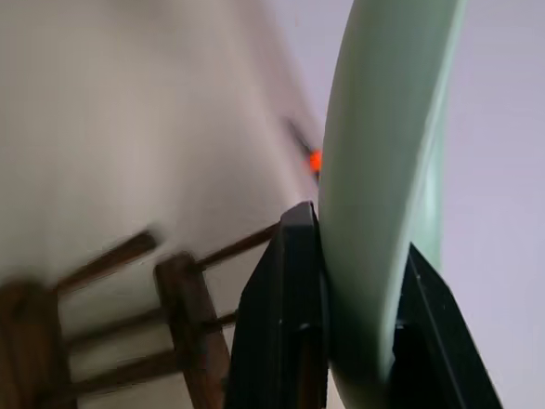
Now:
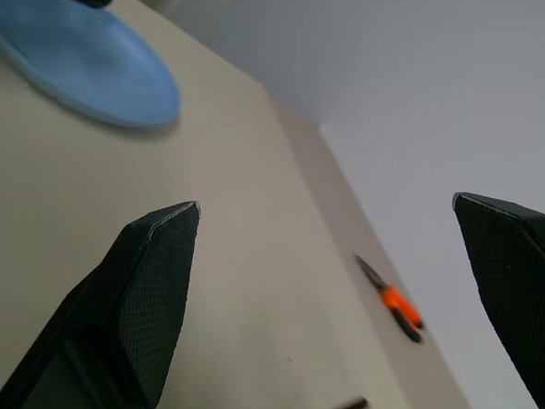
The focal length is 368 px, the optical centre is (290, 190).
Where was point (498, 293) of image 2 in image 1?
on the gripper
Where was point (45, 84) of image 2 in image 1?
out of view
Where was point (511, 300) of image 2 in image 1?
on the gripper
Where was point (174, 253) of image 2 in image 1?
on the gripper
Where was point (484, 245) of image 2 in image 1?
on the gripper
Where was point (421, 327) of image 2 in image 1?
hidden
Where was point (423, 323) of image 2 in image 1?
hidden
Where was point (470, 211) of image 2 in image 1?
on the gripper
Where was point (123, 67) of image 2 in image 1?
out of view
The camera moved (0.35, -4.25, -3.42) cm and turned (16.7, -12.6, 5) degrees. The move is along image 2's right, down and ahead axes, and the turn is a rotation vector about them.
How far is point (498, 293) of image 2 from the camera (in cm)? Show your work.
Match in image 1: it moves with the camera, so can't triangulate
Depth by eye: about 8.1 cm
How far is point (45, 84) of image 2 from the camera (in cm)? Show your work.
Match in image 1: out of view, so can't triangulate
Depth by eye: about 28.5 cm
